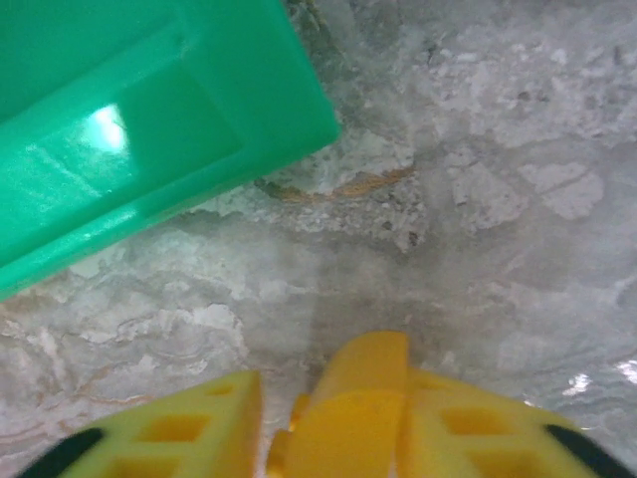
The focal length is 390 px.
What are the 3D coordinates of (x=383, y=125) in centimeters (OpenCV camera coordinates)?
(1.5, -2.7, 9.2)

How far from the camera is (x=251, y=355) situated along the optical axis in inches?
4.19

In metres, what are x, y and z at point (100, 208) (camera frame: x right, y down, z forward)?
(-0.041, -0.006, 0.071)

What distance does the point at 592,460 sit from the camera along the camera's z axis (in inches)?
2.11

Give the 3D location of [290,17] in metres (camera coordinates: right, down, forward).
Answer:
(-0.007, -0.054, 0.094)

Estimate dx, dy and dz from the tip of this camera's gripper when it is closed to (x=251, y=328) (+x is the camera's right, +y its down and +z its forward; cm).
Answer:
(-2.0, -1.1, 1.2)

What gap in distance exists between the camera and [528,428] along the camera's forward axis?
62mm

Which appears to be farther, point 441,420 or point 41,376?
point 41,376

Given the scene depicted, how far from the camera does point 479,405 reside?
0.070m

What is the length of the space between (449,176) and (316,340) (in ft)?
0.172

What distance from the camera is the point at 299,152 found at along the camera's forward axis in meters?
0.067

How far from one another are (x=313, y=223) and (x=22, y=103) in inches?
3.63

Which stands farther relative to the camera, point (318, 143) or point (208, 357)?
point (208, 357)

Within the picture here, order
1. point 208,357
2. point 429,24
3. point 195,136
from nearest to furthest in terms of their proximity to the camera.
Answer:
point 195,136
point 429,24
point 208,357

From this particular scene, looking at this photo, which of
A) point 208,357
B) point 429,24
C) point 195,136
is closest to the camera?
point 195,136

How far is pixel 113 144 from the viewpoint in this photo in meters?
0.063

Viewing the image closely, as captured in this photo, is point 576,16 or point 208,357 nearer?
point 576,16

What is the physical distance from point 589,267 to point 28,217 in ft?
0.374

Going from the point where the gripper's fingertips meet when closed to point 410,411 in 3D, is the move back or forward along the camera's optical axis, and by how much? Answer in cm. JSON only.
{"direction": "back", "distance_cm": 2.3}

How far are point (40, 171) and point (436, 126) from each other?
0.259ft

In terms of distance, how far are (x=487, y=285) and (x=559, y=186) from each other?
27 mm

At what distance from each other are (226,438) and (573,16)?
0.106 m

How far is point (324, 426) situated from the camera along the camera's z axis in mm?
69

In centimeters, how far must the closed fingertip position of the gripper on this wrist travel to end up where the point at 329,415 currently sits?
2.5

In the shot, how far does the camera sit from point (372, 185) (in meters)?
0.094

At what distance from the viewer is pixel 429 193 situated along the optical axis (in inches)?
3.58

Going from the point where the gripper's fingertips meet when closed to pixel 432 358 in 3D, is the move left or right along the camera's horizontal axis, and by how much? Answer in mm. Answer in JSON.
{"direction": "right", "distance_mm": 27}
